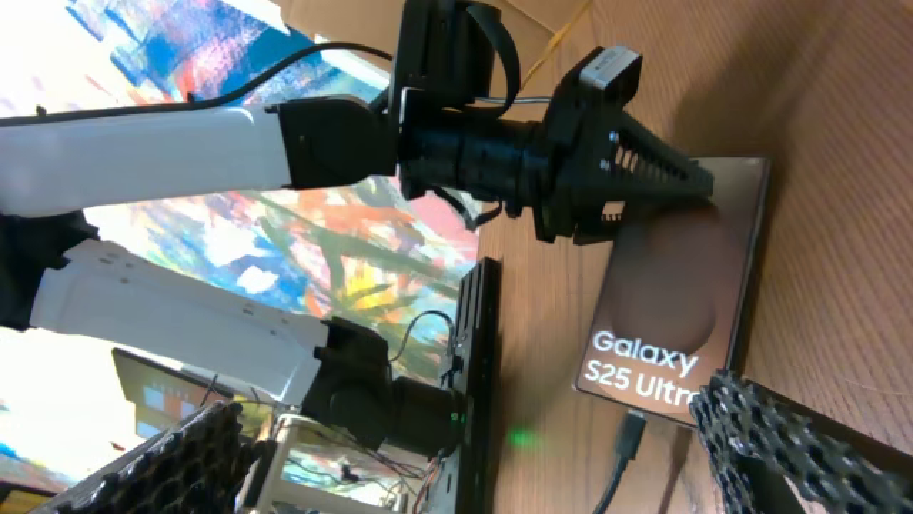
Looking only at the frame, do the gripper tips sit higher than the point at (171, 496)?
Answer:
yep
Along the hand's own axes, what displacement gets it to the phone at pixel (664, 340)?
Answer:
right by 11.9 centimetres, then down by 8.1 centimetres, then forward by 14.6 centimetres
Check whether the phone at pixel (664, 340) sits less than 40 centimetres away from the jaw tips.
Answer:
yep
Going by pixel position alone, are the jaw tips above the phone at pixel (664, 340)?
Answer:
nope
